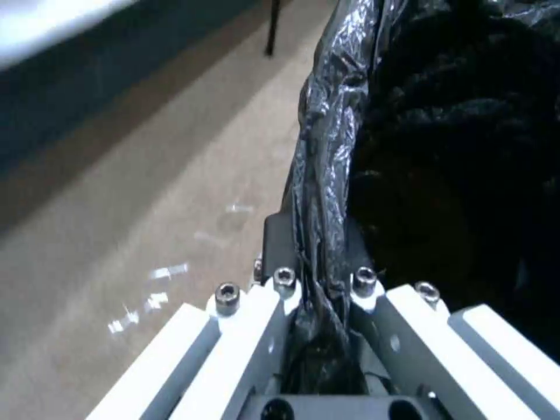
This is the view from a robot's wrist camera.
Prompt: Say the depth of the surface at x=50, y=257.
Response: The surface at x=50, y=257 sits about 47.7 centimeters away.

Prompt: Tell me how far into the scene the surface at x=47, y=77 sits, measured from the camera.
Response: It's 32.1 centimeters away.

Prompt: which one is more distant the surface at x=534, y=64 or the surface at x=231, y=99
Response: The surface at x=231, y=99, it's more distant.

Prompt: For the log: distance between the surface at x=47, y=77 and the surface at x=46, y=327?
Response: Roughly 28.4 centimeters.

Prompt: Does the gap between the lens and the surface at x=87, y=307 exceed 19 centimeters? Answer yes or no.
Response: Yes.

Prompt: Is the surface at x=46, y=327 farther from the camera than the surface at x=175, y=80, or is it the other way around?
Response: The farther one is the surface at x=175, y=80.

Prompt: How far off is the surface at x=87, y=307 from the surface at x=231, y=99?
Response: The distance is about 52.0 centimeters.

